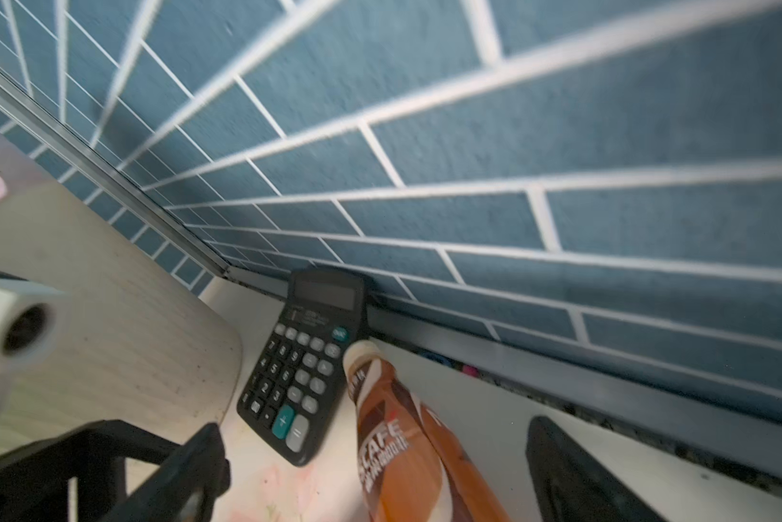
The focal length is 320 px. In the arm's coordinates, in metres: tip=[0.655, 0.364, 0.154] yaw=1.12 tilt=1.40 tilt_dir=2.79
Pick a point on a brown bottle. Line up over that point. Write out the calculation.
Brown bottle: pixel (422, 481)
Where the gripper would land: (461, 510)
Offset right in the picture ~ -0.015 m
Offset up in the picture ~ 0.012 m
Picture right, in the arm's axes = (cos(yaw), sin(yaw)) = (cos(1.12), sin(1.12)) = (0.436, 0.900)
Picture up, in the arm's axes = (-sin(yaw), cos(yaw)) = (-0.900, 0.436)
Move = offset right * picture right + offset up * picture up = -0.015 * (0.436, 0.900) + 0.012 * (-0.900, 0.436) = (-0.017, -0.008) m
Target = tip + move = (0.655, 0.364) + (-0.017, -0.008) = (0.638, 0.356) m
Length of the move = sqrt((-0.017)**2 + (-0.008)**2) = 0.019 m
Lined up already (within 0.02 m)? 0.019 < 0.02, so yes
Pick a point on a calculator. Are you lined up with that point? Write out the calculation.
Calculator: pixel (294, 388)
Where the gripper would land: (461, 510)
Offset right in the picture ~ -0.137 m
Offset up in the picture ~ 0.108 m
Picture right, in the arm's axes = (cos(yaw), sin(yaw)) = (cos(1.12), sin(1.12)) = (0.436, 0.900)
Picture up, in the arm's axes = (-sin(yaw), cos(yaw)) = (-0.900, 0.436)
Move = offset right * picture right + offset up * picture up = -0.137 * (0.436, 0.900) + 0.108 * (-0.900, 0.436) = (-0.157, -0.076) m
Target = tip + move = (0.655, 0.364) + (-0.157, -0.076) = (0.498, 0.288) m
Length of the move = sqrt((-0.157)**2 + (-0.076)**2) = 0.174 m
Lined up (within 0.02 m)? 0.174 >= 0.02, so no
